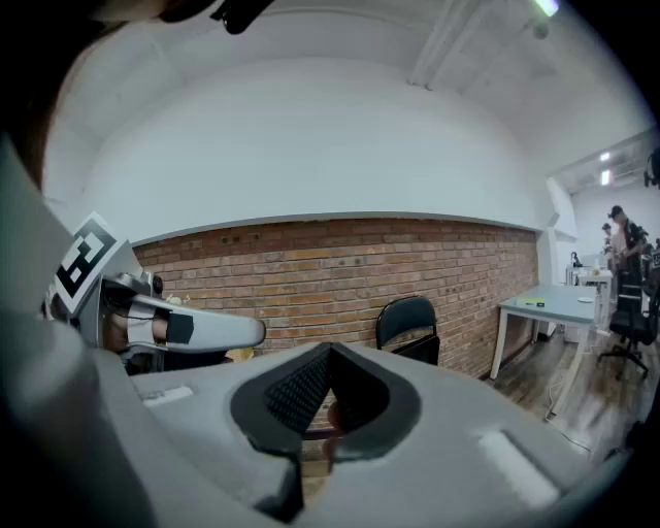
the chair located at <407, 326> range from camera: 0.767 meters
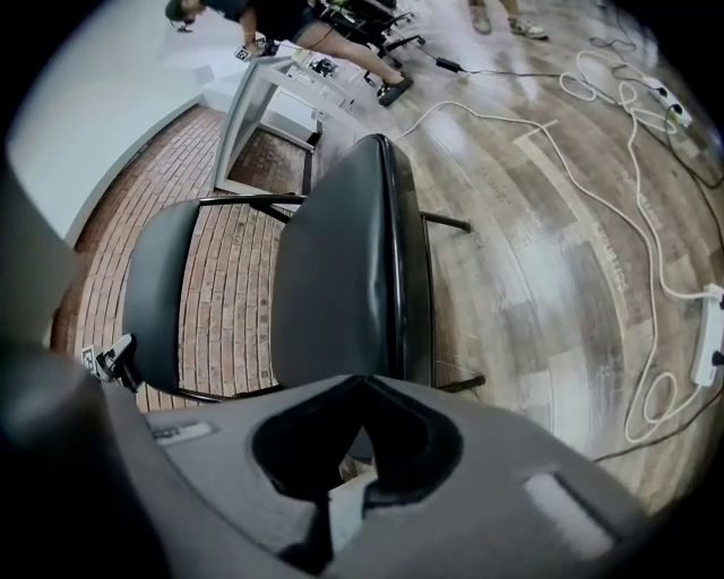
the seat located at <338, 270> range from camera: 0.160 meters
